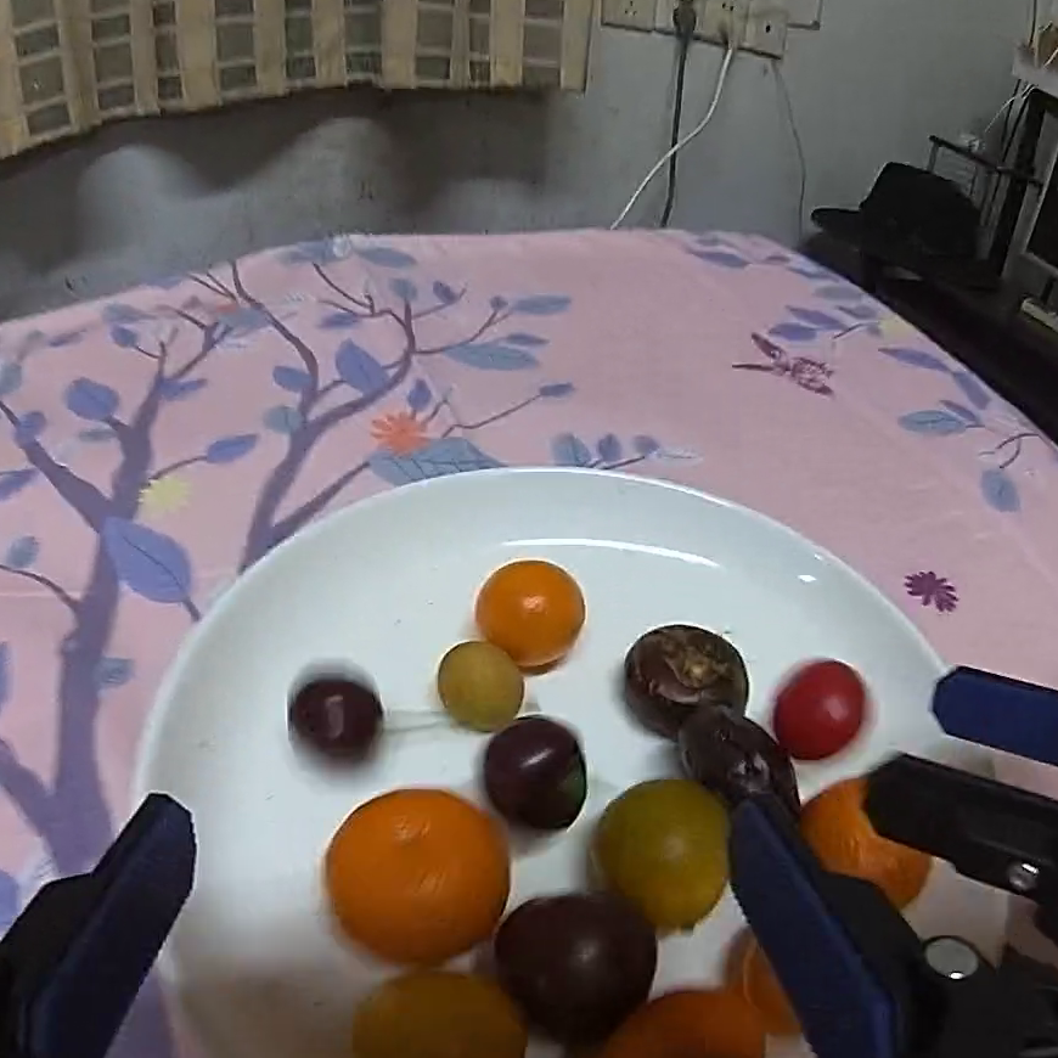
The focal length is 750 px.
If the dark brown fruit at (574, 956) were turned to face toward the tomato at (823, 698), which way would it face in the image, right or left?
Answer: Right.
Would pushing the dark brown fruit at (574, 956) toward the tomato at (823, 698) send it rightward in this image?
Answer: Yes.
